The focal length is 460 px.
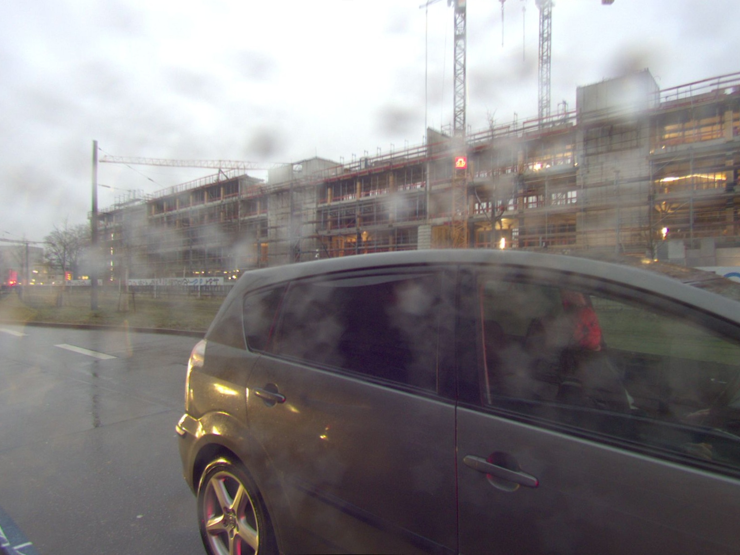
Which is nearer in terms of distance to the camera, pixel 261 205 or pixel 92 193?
pixel 92 193

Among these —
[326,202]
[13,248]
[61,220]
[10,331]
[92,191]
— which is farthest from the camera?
[326,202]

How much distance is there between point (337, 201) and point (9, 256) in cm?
4230

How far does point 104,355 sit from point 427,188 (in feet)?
156

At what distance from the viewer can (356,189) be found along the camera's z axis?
6055 centimetres

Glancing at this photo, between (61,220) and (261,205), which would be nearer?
(61,220)

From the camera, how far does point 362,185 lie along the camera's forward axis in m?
60.5

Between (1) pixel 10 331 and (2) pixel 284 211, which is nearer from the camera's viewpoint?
(1) pixel 10 331

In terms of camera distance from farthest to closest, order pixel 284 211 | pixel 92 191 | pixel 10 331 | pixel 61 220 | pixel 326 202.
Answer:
pixel 284 211 > pixel 326 202 > pixel 61 220 > pixel 92 191 > pixel 10 331

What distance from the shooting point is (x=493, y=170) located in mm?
10550

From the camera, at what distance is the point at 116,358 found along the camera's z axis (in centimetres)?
872

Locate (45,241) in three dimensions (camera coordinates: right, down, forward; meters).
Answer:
(-20.79, -2.26, 28.71)

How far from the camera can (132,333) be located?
13078 mm

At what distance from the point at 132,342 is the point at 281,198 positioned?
203 ft

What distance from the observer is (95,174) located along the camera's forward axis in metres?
26.6

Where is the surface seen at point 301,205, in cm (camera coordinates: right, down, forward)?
(-1015, -1035, 6789)

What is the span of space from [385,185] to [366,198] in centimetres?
651

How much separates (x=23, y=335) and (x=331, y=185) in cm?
5304

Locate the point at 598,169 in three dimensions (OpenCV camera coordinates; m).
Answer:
(20.43, -9.40, 42.19)

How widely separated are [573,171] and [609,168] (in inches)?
117

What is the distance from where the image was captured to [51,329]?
565 inches

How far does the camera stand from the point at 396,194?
56550 millimetres

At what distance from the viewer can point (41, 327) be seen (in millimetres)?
14765
